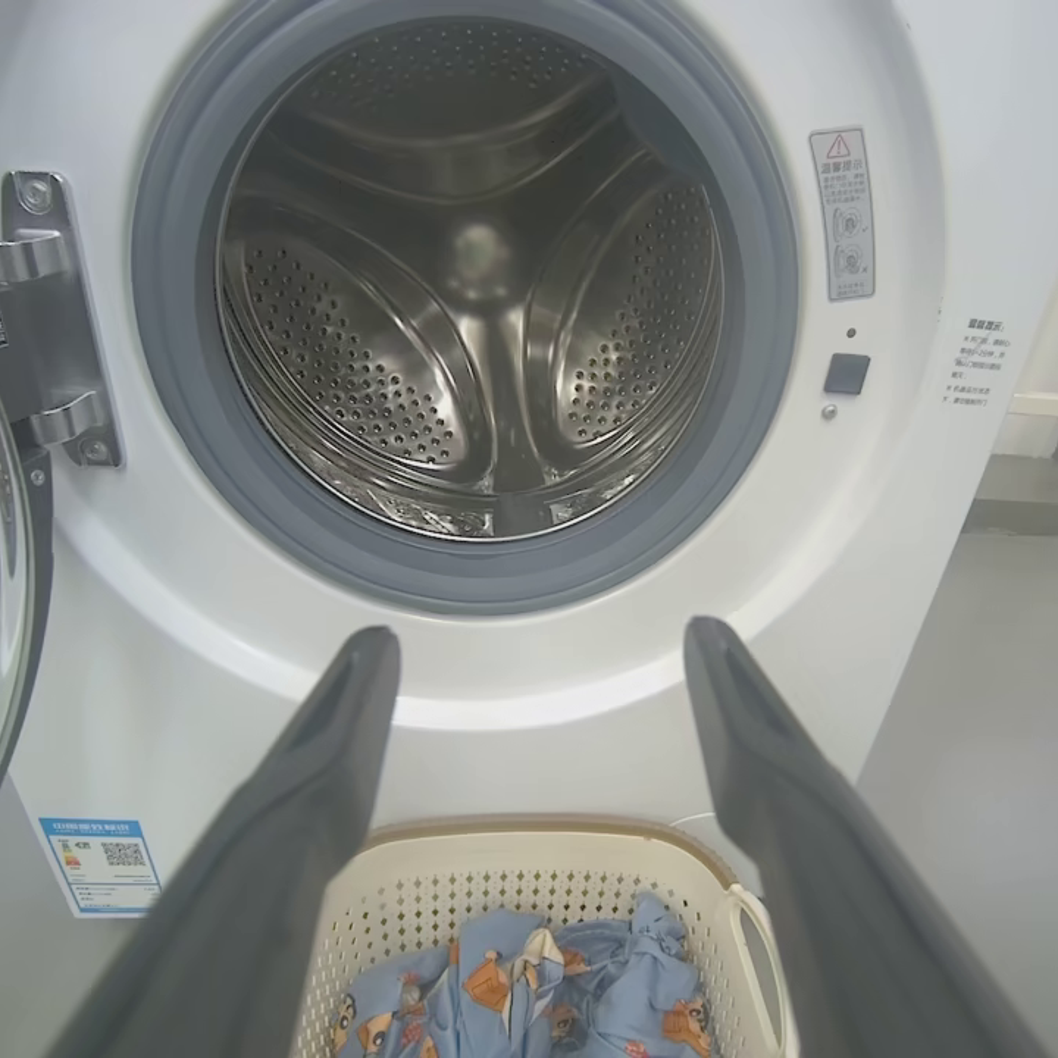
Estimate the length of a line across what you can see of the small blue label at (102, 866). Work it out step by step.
Physical size ≈ 7.0 cm
Endpoints: (56, 866), (155, 866)
Size in pixels = 155 - 56 = 99 px
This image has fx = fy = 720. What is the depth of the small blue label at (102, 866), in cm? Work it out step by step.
Distance from the camera = focal length * physical size / size in pixels = 720 * 7.0 / 99 = 50.9 cm
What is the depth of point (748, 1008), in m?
0.444
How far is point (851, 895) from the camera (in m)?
0.063
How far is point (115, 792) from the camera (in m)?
0.475
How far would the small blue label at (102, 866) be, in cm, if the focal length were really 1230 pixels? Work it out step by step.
Distance from the camera = focal length * physical size / size in pixels = 1230 * 7.0 / 99 = 87.0 cm
